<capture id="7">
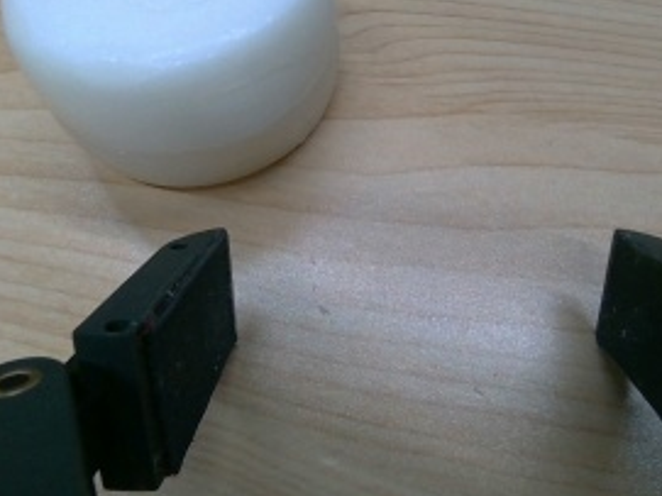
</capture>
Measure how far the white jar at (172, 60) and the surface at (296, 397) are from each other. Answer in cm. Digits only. 6.4
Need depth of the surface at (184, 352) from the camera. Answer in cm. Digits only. 7.3
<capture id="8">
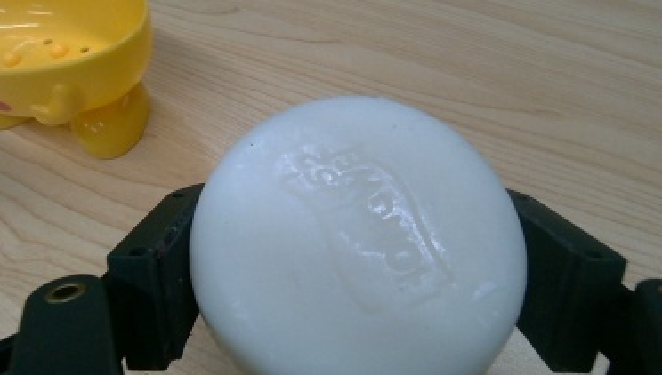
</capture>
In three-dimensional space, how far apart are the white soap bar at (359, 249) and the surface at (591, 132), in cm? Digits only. 16.0
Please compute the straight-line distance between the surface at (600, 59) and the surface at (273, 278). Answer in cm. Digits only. 21.4
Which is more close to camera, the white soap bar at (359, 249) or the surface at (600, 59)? white soap bar at (359, 249)
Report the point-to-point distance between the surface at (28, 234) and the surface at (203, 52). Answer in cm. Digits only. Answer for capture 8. 11.9
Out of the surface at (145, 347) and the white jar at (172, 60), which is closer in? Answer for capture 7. surface at (145, 347)
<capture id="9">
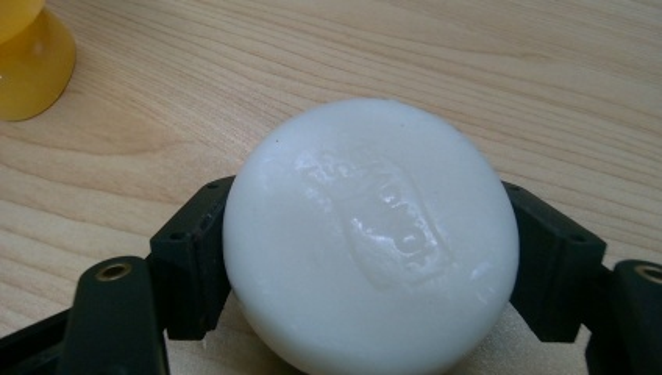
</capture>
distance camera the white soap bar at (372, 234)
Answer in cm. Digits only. 6.7
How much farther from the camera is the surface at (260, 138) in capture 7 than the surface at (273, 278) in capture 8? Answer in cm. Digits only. 4.1
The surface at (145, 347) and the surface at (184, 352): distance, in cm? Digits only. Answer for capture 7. 0.9
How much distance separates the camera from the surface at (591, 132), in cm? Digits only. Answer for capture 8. 17.8
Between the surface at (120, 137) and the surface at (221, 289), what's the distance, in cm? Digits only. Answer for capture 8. 12.8
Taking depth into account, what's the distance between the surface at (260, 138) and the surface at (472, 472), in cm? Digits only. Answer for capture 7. 7.5
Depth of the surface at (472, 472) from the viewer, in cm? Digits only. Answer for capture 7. 9.2
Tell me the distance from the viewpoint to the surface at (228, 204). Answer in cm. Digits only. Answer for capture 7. 12.1
